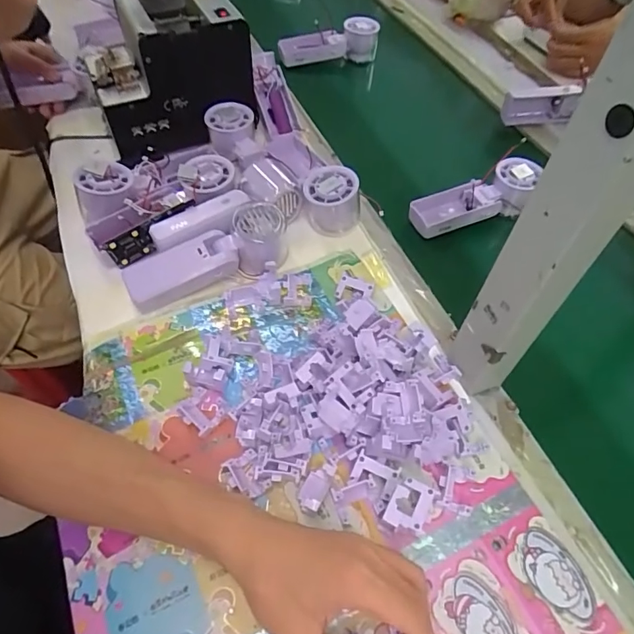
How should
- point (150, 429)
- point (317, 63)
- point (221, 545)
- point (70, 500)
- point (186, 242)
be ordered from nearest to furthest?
point (221, 545)
point (70, 500)
point (150, 429)
point (186, 242)
point (317, 63)

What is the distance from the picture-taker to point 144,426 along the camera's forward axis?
402mm

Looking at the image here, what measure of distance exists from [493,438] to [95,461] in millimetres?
315

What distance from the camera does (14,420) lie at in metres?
0.339

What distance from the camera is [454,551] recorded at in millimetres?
354

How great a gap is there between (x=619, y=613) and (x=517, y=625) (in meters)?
0.074

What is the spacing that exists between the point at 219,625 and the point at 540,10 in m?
0.960

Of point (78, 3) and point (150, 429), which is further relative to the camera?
point (78, 3)

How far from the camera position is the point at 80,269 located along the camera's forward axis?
1.666 ft

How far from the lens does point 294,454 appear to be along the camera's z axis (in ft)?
1.214

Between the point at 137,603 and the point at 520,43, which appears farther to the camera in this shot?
the point at 520,43

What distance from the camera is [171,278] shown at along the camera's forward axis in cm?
47.4

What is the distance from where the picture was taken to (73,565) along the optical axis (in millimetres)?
353

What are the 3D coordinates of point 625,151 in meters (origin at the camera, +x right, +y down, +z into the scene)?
(0.148, -0.080, 0.225)

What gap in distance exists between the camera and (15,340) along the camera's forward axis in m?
0.737

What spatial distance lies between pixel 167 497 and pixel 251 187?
1.083ft

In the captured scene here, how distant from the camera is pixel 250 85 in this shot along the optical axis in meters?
0.593

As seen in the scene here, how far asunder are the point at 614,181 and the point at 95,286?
46.2 centimetres

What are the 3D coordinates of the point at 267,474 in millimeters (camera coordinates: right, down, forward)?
(-38, 123, 370)

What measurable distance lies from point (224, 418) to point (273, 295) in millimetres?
131

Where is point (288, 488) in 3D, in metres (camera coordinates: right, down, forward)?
(-0.023, 0.135, 0.376)

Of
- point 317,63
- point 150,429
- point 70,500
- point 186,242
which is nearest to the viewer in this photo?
point 70,500

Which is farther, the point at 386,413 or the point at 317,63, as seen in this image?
the point at 317,63
